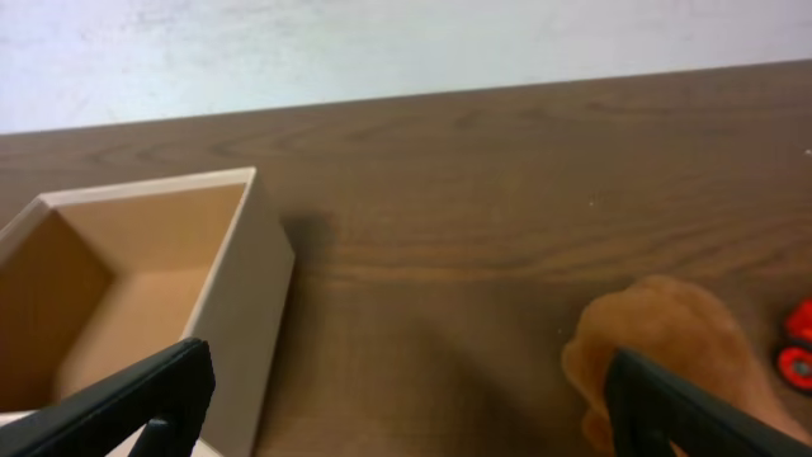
sideways move needed to align with the brown plush toy, in cm?
right by 13.0 centimetres
How far forward, along the gripper's axis, is the brown plush toy from the tips of the jaws, in cm?
around 9.6 centimetres
